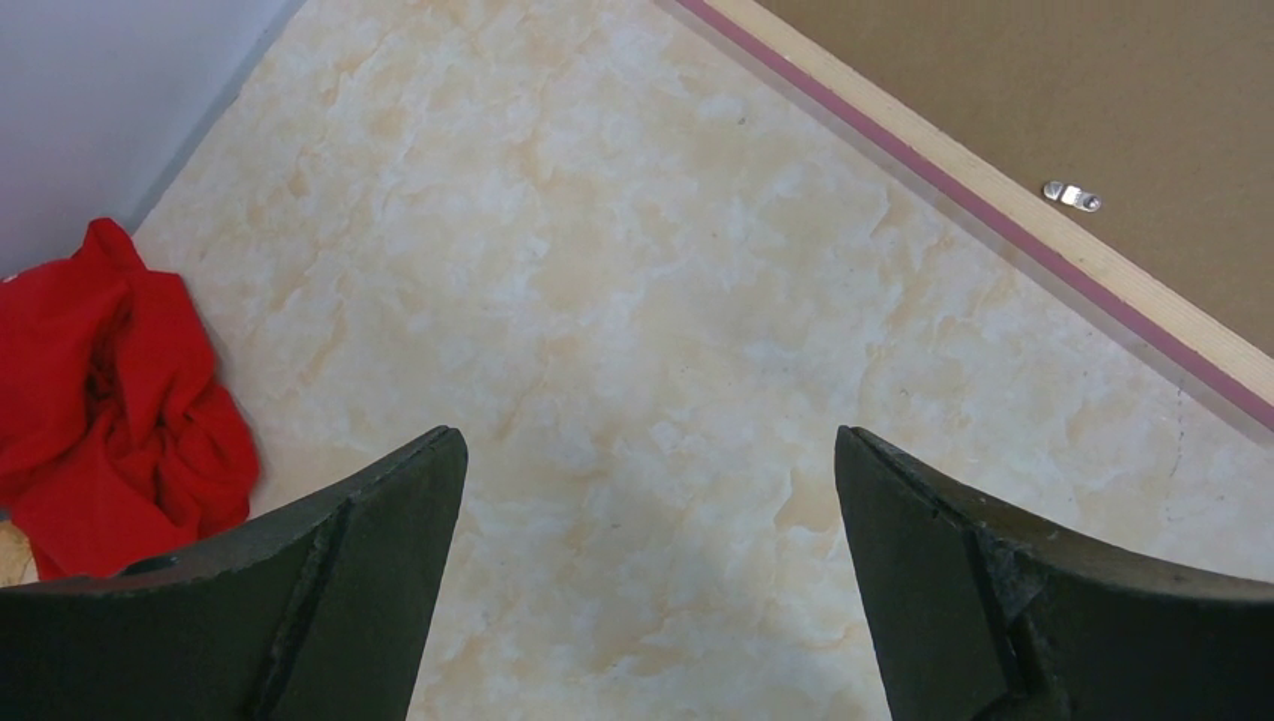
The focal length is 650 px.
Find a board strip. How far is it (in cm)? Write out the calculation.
Position in the image: (1160, 316)
Endpoints: (975, 215), (1003, 176)
Size in pixels = √((1003 − 975)² + (215 − 176)²) = 48 px
True size ≈ 2.3 cm
Distance from the camera = focal length × true size / size in pixels = 650 × 2.3 / 48 = 31.1 cm
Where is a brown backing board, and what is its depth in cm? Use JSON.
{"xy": [1107, 96], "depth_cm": 30.1}
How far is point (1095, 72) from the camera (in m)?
0.303
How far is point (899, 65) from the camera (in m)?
0.328
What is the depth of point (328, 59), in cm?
42.6
